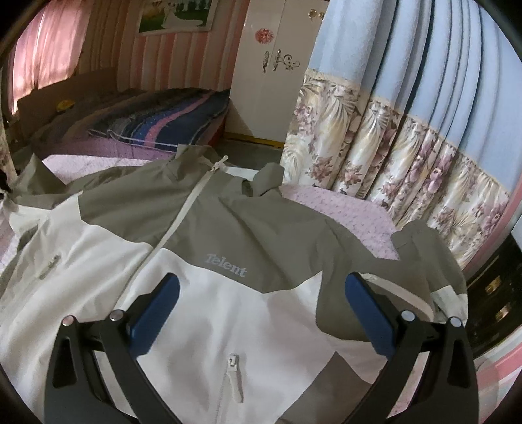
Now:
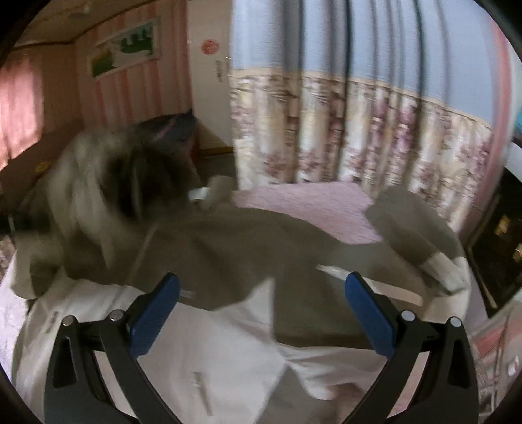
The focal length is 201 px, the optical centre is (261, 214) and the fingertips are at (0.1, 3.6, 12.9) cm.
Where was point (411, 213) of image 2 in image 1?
[432, 247]
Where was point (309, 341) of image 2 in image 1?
[347, 335]
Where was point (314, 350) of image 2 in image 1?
[351, 343]
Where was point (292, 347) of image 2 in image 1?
[336, 338]
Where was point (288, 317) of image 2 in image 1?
[330, 310]
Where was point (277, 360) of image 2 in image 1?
[326, 348]
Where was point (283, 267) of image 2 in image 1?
[330, 265]
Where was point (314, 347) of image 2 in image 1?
[350, 340]
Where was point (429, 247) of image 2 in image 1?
[442, 279]
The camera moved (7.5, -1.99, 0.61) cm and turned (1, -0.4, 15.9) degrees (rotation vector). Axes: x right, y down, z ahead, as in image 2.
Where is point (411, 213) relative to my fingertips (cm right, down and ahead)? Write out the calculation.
In image 1: (432, 247)
Lens distortion: too large to triangulate
Depth by eye ≈ 23.3 cm
Right of the camera ≈ 21.8 cm
Down from the camera ≈ -0.1 cm
From the fingertips = (right, down, depth) - fingertips = (21.8, -0.1, 23.3) - (0.1, 3.6, 12.9) = (21.7, -3.7, 10.4) cm
If I closed now, would that point be between the fingertips? no
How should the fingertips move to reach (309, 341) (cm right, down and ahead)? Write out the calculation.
In image 1: (347, 335)
Lens distortion: too large to triangulate
Depth by eye ≈ 15.7 cm
Right of the camera ≈ 4.5 cm
Down from the camera ≈ 11.9 cm
From the fingertips = (right, down, depth) - fingertips = (4.5, 11.9, 15.7) - (0.1, 3.6, 12.9) = (4.4, 8.3, 2.8) cm
If I closed now, would that point be between the fingertips? no
